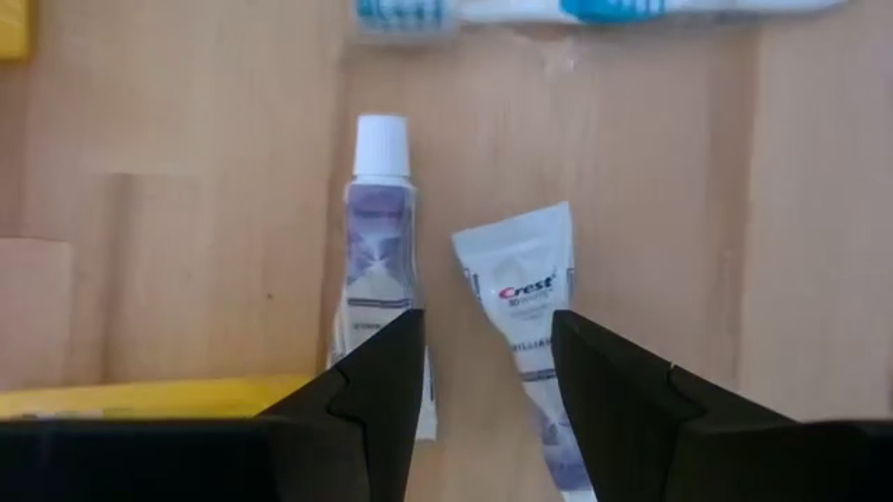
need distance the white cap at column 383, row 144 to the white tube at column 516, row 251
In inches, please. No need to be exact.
approx. 2in
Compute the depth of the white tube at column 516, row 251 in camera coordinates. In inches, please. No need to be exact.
approx. 5in
